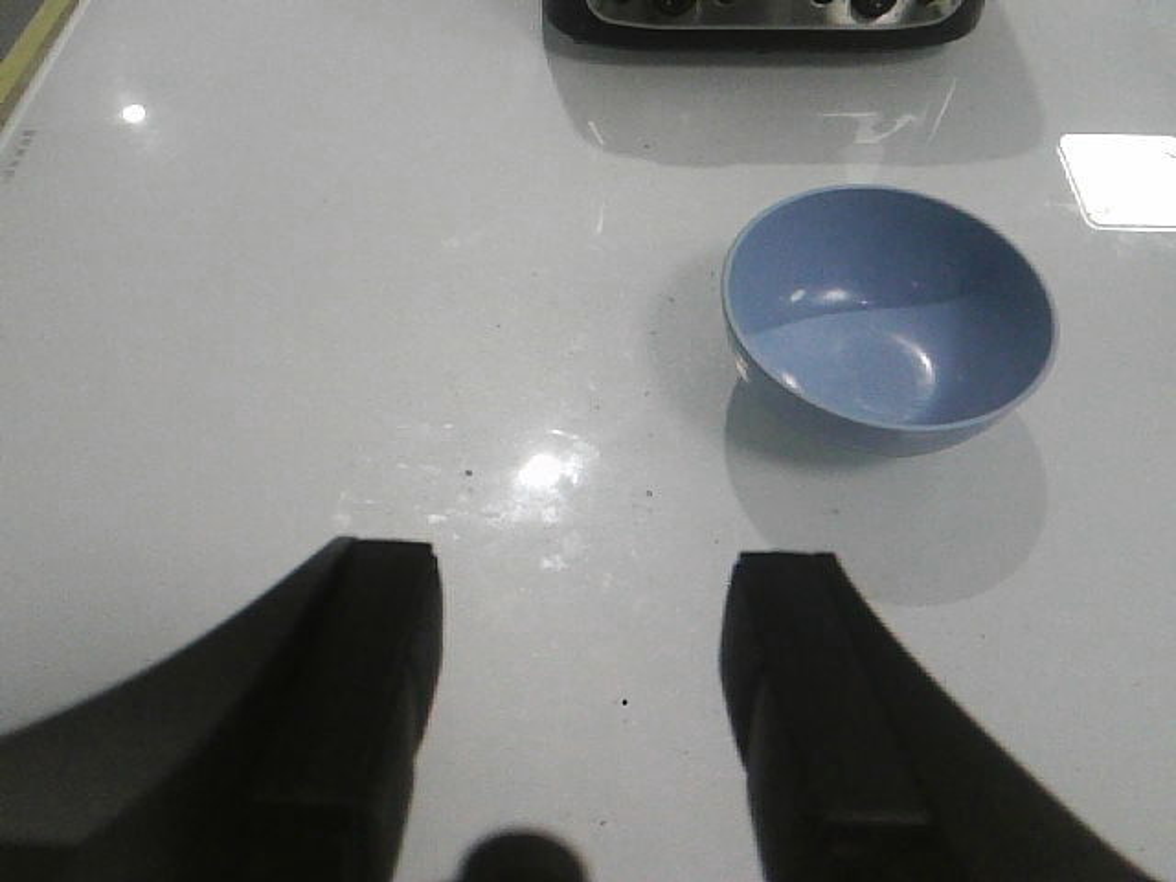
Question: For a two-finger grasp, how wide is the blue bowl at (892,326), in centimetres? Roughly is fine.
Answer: Probably around 13 centimetres.

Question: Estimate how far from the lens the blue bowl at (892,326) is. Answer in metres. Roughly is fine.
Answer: 0.43 metres, roughly.

